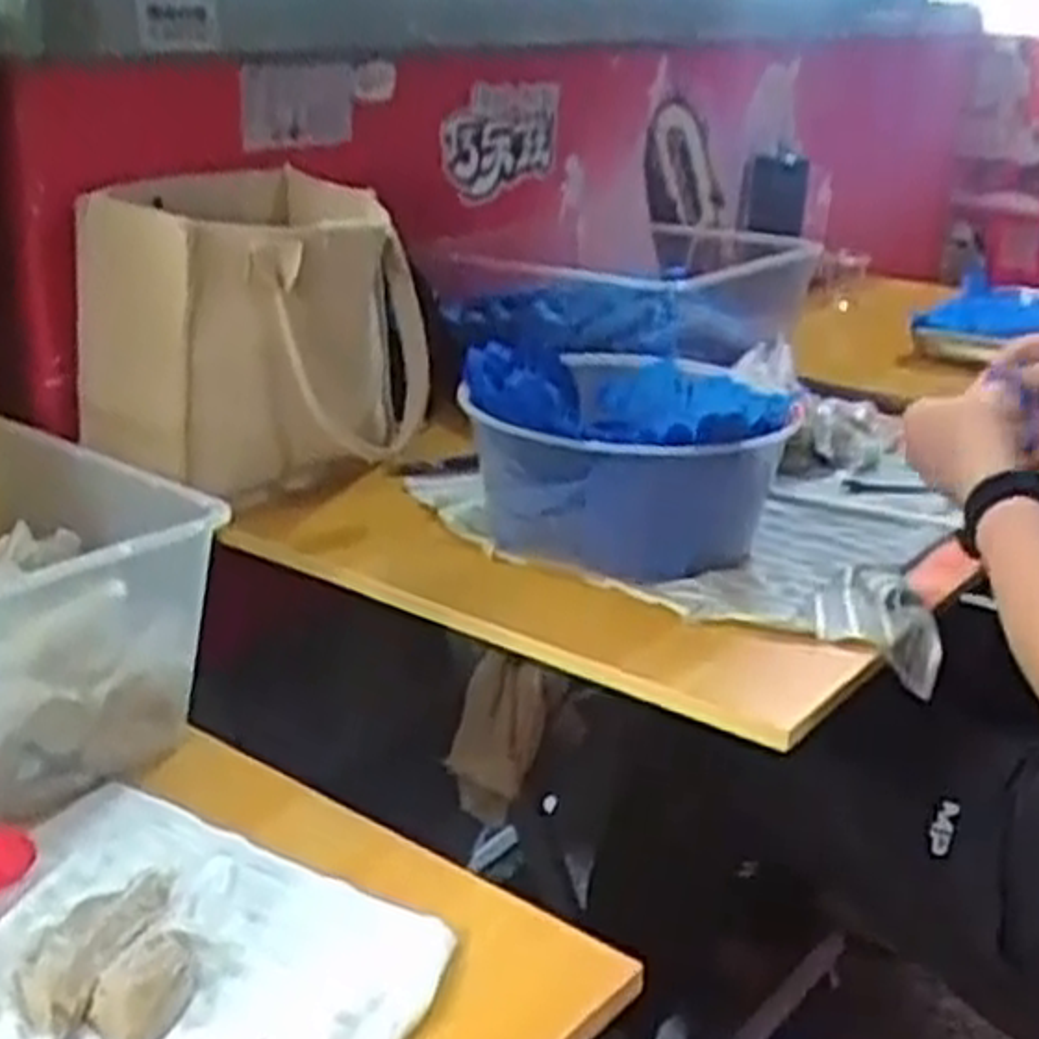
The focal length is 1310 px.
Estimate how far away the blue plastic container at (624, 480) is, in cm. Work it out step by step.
Edges: (458, 392), (791, 435)
Real span ≈ 23.0 cm
Span in the image = √((791 − 458)² + (435 − 392)²) = 336 px
Depth = focal length × real span ÷ span in the image = 1310 × 23.0 ÷ 336 = 89.7 cm
